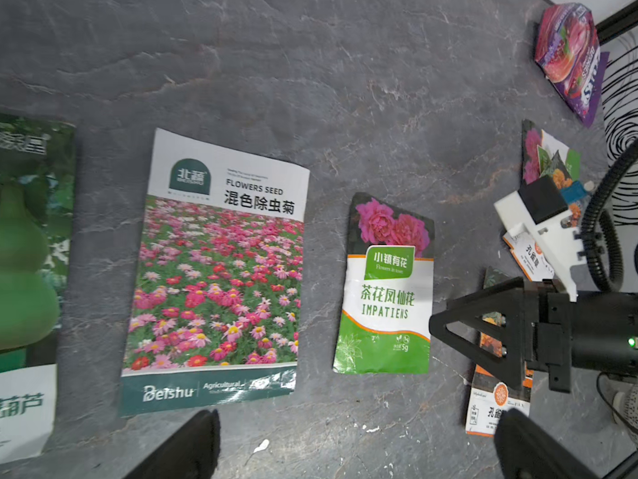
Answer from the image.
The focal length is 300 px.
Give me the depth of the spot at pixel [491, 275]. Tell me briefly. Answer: Approximately 33.9 centimeters.
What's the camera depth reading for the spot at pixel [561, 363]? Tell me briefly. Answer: 18.5 centimeters or so.
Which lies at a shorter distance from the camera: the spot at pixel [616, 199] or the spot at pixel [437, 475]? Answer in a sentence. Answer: The spot at pixel [437, 475] is closer to the camera.
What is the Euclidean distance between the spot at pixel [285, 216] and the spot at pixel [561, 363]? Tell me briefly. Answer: Somewhere around 22.2 centimeters.
